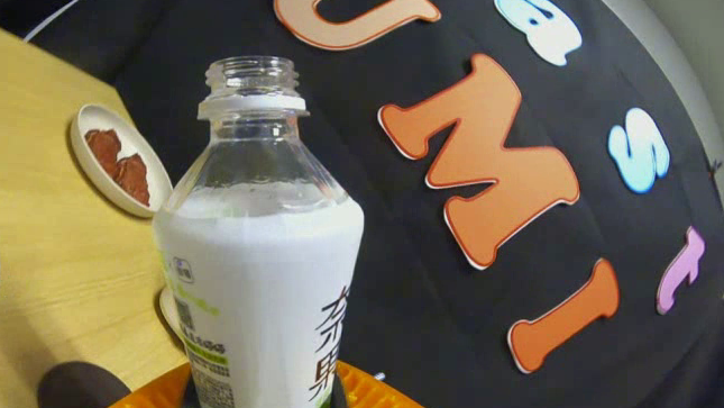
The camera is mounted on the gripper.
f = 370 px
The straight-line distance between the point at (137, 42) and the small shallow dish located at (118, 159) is 380 millimetres.
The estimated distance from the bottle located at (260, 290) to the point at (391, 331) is 548 millimetres.
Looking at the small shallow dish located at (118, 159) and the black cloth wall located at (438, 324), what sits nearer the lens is the small shallow dish.
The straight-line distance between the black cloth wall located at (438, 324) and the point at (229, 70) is 585 millimetres.
